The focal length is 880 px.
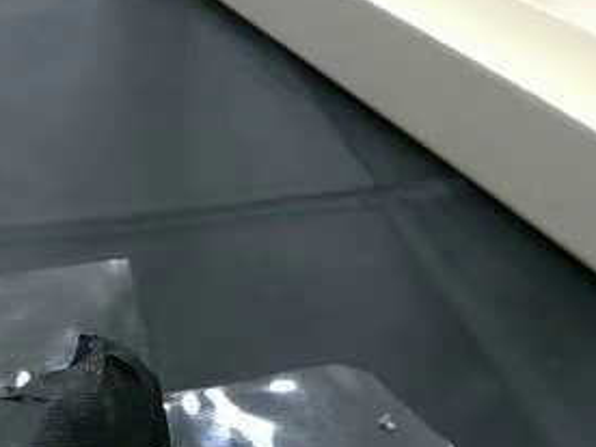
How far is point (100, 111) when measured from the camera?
0.985ft

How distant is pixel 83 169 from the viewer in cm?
26.7

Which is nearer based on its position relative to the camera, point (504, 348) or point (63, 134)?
point (504, 348)

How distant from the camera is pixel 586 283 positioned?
0.730ft

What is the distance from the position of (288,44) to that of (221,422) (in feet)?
0.639

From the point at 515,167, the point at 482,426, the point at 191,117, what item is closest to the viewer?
the point at 482,426

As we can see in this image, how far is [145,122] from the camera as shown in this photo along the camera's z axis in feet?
0.968

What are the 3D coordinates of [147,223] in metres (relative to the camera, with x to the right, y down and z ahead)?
(-0.039, 0.000, 0.243)

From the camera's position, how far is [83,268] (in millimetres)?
224

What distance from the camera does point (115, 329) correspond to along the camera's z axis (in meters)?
0.204

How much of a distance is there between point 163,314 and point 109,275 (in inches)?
0.83

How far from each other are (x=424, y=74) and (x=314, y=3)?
6.9cm

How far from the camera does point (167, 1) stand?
39.5 centimetres

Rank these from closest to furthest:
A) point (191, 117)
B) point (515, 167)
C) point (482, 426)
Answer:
point (482, 426)
point (515, 167)
point (191, 117)

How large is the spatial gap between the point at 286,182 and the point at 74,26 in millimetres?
146

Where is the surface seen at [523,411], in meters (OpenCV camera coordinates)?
(0.048, 0.040, 0.182)

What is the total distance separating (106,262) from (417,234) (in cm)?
8.1

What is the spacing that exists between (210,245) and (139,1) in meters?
0.193

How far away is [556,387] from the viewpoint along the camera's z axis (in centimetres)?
18.8

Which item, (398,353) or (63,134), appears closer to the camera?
(398,353)

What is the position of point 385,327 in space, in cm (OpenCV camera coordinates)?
(2.1, 2.4, 20.6)

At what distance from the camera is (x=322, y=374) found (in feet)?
0.628

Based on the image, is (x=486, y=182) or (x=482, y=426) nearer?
(x=482, y=426)
